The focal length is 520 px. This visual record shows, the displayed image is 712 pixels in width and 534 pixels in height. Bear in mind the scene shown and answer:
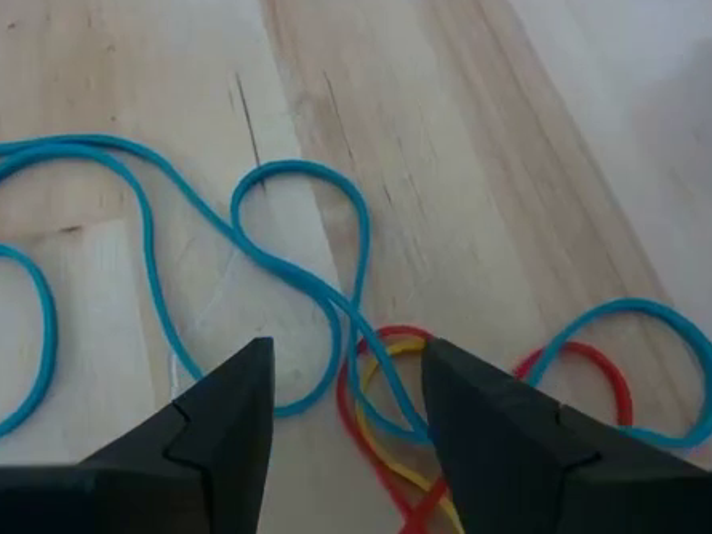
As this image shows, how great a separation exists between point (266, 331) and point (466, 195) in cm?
6.0

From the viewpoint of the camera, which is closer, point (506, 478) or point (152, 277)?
point (506, 478)

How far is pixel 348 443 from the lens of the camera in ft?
0.36

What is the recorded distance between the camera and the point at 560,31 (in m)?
0.15

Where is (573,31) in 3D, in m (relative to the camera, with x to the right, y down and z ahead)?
(0.062, -0.068, 0.155)

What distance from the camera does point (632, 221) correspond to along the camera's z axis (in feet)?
0.45

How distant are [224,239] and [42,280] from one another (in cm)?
4.2

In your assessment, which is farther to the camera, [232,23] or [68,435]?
[232,23]

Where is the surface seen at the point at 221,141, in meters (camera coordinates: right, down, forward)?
(-0.034, -0.032, 0.129)

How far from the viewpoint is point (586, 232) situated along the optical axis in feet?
0.44

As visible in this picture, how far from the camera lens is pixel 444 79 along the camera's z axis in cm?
14.4

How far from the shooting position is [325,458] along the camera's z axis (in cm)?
10.9

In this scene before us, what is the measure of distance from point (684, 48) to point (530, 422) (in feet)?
0.46

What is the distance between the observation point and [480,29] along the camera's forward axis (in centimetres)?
15.1

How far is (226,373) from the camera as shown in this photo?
84 mm

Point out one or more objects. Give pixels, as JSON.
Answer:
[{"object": "long teal rubber band", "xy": [133, 186]}, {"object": "yellow band", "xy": [362, 422]}]

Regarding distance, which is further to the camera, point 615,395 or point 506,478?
point 615,395

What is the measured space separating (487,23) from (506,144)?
0.131 ft
